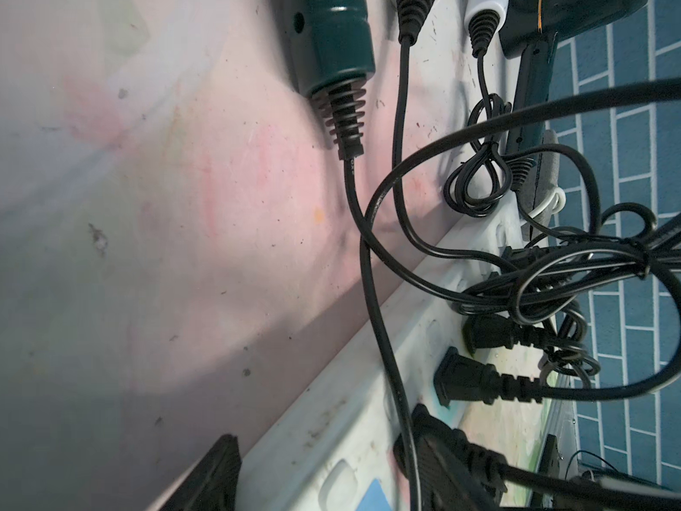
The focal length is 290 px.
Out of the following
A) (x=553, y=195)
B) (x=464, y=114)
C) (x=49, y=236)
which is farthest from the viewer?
(x=553, y=195)

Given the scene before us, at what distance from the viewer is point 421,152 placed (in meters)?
0.126

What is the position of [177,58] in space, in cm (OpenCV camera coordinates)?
(-5.3, -6.0, 9.6)

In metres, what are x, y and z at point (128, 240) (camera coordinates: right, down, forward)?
(-0.062, -0.004, 0.083)

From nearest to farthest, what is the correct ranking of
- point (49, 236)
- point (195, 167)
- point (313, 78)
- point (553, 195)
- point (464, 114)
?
1. point (49, 236)
2. point (195, 167)
3. point (313, 78)
4. point (464, 114)
5. point (553, 195)

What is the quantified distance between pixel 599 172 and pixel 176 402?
66.4 cm

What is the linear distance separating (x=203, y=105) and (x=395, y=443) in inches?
5.48

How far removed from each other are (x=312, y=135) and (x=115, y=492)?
5.38 inches

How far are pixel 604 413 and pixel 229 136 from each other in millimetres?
885

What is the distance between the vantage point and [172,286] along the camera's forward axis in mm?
91

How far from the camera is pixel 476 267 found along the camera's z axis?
190 mm

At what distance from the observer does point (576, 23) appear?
0.316 m

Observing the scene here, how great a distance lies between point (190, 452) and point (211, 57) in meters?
0.126

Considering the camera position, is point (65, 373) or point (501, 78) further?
point (501, 78)

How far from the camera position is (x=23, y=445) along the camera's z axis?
0.066m

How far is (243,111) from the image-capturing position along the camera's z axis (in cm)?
11.1

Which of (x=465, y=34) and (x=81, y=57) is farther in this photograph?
(x=465, y=34)

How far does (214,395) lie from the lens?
3.85 inches

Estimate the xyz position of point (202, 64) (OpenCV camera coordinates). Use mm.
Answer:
(-48, -61, 101)

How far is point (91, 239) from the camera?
7.8 centimetres

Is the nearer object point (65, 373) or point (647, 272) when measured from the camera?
point (65, 373)

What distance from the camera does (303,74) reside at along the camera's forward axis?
121 mm

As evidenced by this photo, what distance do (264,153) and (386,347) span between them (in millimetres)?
88
